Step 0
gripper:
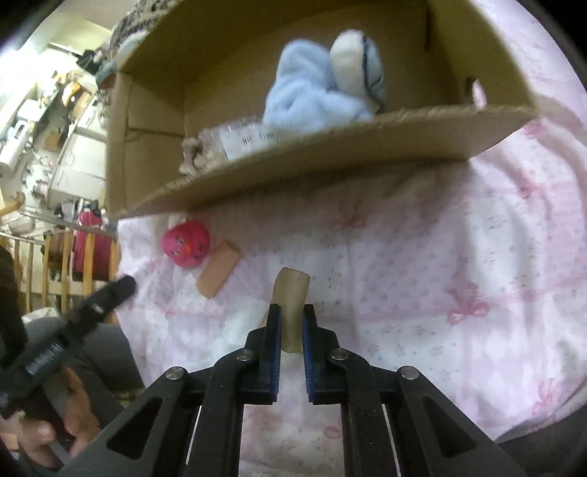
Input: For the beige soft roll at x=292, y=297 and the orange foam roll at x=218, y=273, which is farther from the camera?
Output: The orange foam roll.
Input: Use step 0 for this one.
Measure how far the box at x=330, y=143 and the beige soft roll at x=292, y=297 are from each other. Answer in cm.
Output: Around 8.4 cm.
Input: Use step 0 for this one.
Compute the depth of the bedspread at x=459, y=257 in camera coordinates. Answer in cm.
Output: Around 9.6 cm.
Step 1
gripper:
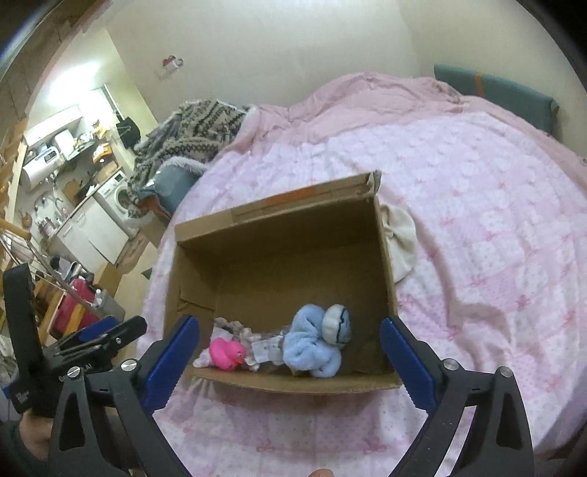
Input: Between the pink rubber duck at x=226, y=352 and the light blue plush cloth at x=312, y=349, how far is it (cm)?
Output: Around 11.9 cm.
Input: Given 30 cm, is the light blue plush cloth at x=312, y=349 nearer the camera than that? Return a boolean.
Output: True
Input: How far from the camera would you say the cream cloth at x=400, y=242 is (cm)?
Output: Around 31.5 cm.
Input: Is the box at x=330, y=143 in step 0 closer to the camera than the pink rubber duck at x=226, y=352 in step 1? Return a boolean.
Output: True
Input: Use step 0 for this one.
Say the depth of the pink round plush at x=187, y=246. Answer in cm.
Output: Around 17.9 cm.
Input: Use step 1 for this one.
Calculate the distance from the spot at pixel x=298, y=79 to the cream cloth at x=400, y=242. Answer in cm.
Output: Around 153.7 cm.
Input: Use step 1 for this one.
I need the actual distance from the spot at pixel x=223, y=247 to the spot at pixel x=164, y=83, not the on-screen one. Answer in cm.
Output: Around 179.1 cm.
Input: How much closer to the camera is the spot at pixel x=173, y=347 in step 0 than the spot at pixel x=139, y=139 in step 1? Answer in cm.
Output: 216.3 cm.
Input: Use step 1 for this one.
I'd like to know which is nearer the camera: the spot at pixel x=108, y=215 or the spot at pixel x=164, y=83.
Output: The spot at pixel x=164, y=83.
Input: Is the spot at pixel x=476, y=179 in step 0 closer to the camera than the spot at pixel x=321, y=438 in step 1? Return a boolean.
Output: True
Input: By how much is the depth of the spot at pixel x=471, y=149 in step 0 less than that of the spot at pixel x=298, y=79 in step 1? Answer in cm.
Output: 116.6 cm.
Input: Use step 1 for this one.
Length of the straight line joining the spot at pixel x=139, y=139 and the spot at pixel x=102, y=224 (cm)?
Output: Around 134.6 cm.
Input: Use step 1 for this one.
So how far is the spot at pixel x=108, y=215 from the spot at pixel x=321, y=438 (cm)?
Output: Around 302.7 cm.
